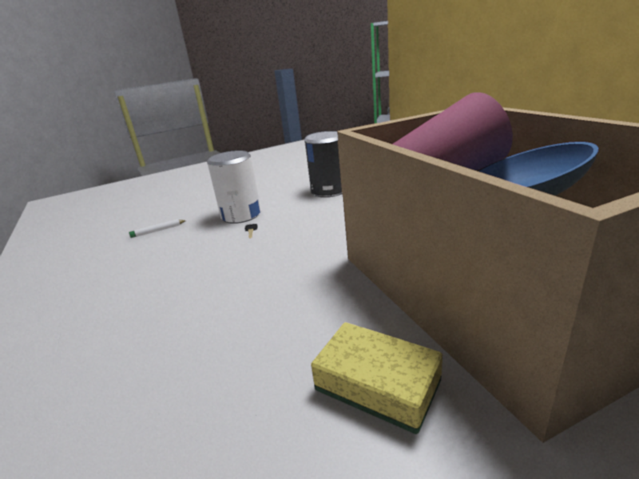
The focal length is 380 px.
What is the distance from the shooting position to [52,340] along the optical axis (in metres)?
0.423

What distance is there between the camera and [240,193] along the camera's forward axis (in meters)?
0.634

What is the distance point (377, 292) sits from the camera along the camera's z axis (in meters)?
0.439

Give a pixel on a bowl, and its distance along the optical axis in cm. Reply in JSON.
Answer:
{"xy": [546, 167], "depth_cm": 36.8}

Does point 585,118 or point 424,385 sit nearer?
point 424,385

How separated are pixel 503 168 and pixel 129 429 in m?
0.421

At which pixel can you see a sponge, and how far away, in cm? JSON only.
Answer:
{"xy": [379, 375], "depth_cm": 29.1}

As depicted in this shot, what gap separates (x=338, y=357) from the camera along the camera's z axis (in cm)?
31.3

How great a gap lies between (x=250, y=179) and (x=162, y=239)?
6.99 inches

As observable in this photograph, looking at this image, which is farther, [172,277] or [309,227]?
[309,227]

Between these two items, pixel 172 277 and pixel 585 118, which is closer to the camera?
pixel 585 118

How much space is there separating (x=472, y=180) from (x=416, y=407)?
162 mm

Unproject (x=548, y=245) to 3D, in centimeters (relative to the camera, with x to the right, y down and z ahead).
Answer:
(13.0, 0.3, 21.6)

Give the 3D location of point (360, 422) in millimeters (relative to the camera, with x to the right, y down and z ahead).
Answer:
(32, 141, 292)

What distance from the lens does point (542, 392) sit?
0.251 metres

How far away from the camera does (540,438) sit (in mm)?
264

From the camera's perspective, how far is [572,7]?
0.742 metres

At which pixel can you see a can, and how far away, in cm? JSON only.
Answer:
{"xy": [323, 164], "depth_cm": 69.2}

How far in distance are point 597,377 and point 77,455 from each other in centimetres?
38.3

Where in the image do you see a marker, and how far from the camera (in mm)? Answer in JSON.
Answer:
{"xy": [156, 227], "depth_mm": 659}

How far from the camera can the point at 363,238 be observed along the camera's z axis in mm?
448
